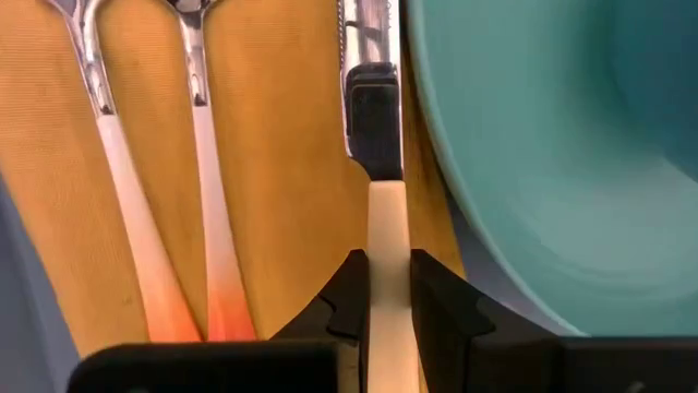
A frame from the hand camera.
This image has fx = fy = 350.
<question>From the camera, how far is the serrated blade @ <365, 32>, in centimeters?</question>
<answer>approx. 9.8 centimeters</answer>
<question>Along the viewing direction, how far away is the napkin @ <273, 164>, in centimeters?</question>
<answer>approx. 11.4 centimeters</answer>
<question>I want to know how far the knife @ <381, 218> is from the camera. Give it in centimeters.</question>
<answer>approx. 10.0 centimeters</answer>
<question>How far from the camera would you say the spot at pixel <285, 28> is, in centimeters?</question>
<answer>approx. 11.1 centimeters</answer>
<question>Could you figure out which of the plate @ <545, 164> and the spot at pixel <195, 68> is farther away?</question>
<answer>the plate @ <545, 164></answer>
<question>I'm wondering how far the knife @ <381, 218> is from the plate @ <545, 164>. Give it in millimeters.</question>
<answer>approx. 82 millimeters</answer>
